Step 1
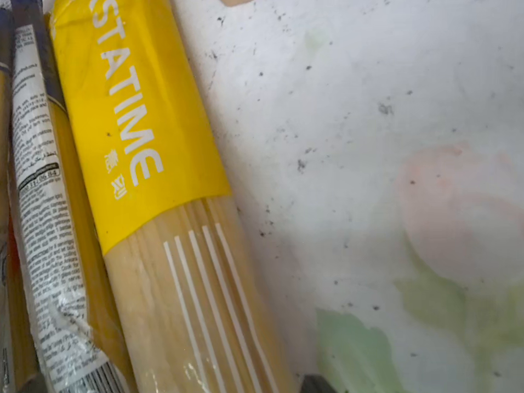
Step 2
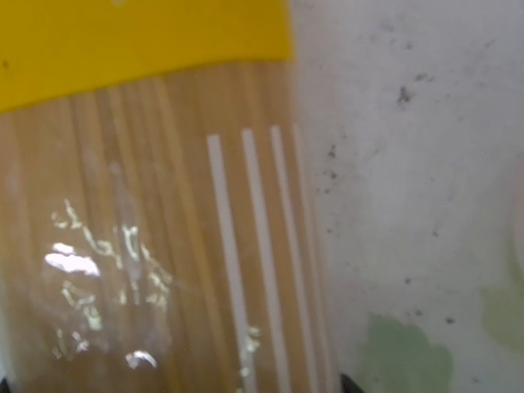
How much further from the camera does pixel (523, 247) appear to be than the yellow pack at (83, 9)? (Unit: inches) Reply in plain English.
2.4 in behind.

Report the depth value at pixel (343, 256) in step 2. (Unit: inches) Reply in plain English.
I'd say 4.1 in.

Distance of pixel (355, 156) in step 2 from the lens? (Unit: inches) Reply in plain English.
Close to 4.0 in.

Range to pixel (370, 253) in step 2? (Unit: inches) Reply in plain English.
Estimated at 4.1 in.

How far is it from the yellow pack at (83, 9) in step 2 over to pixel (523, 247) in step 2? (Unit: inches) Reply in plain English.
It comes to 4.6 in.

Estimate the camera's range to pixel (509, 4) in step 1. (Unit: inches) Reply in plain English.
Approximately 5.4 in.

